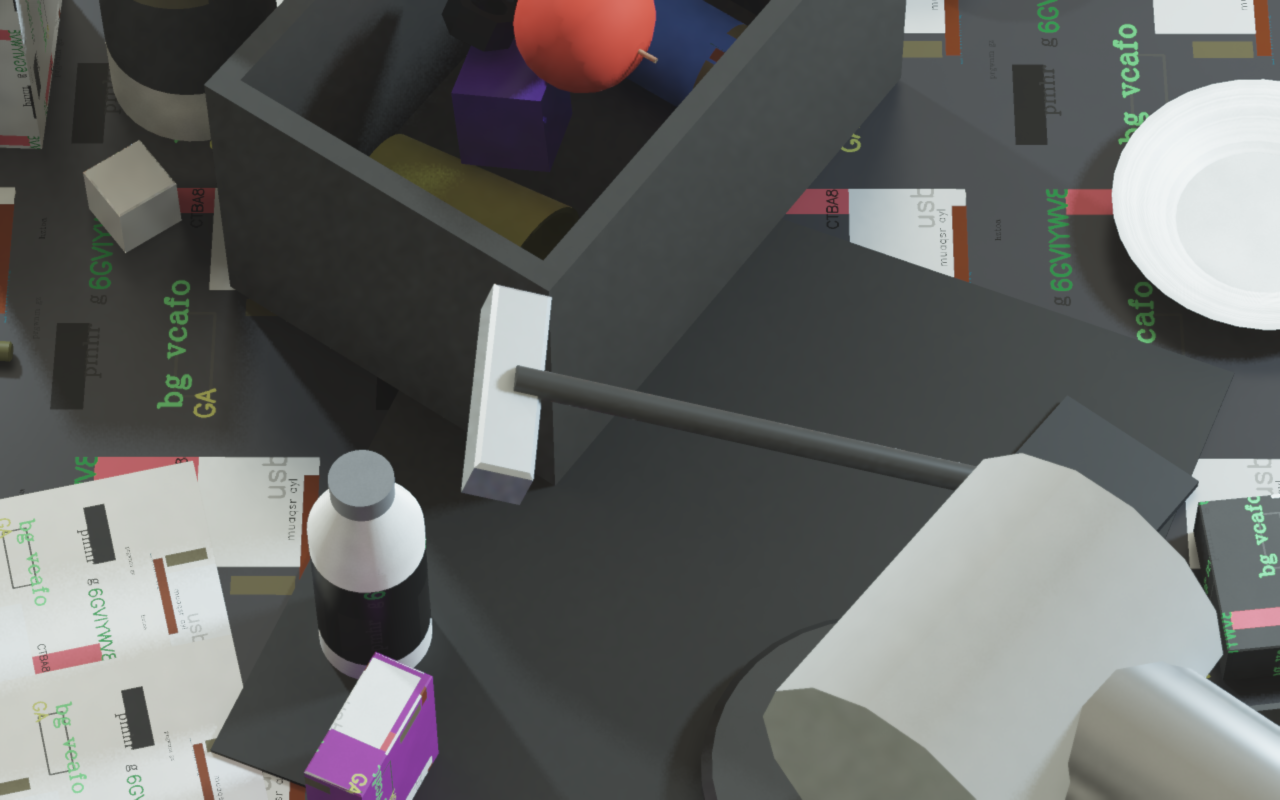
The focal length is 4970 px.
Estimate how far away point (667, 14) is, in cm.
249.1
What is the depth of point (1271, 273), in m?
2.472
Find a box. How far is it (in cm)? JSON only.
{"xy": [378, 737], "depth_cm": 224.9}
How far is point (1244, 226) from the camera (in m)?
2.487
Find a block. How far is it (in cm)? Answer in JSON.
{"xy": [132, 196], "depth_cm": 246.2}
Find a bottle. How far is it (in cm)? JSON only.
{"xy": [369, 566], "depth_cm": 226.5}
